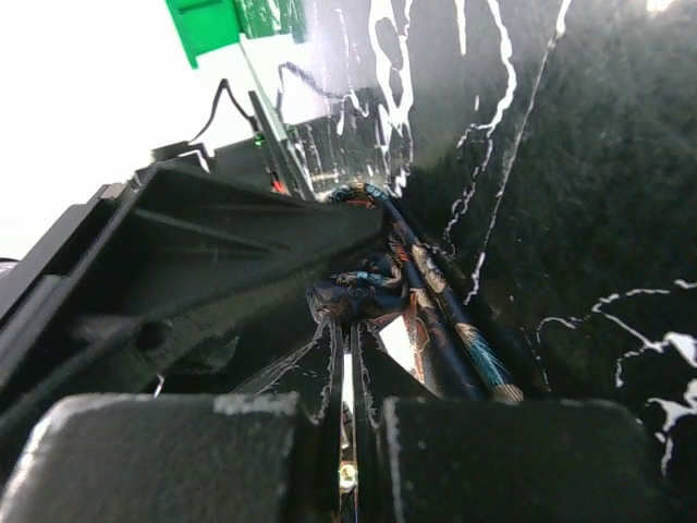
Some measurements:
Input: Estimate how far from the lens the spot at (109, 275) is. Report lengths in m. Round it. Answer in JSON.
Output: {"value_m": 0.12}
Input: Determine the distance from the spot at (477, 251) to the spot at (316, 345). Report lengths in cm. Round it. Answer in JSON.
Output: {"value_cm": 5}
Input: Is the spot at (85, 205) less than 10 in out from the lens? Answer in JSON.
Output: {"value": true}
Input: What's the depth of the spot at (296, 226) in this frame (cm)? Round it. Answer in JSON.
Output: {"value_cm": 14}
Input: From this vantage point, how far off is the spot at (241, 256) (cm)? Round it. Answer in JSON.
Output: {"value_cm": 13}
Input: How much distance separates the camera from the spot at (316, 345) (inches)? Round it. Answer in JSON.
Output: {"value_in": 4}
